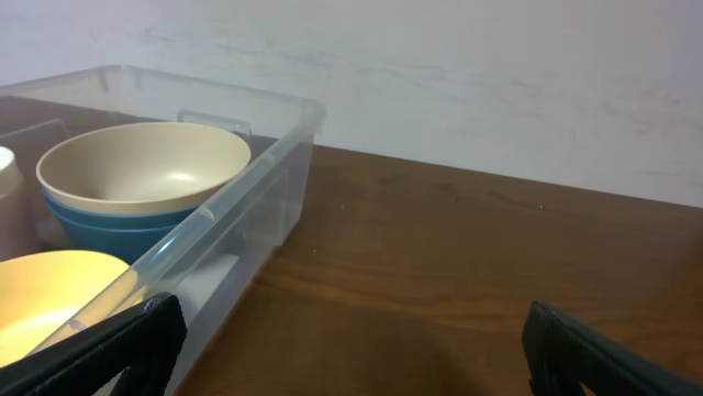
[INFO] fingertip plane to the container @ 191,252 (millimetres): 84
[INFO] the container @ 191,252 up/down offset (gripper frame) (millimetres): down 32
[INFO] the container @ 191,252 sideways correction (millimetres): left 82
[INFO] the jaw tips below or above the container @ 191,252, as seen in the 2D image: below
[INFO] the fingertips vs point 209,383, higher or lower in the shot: higher
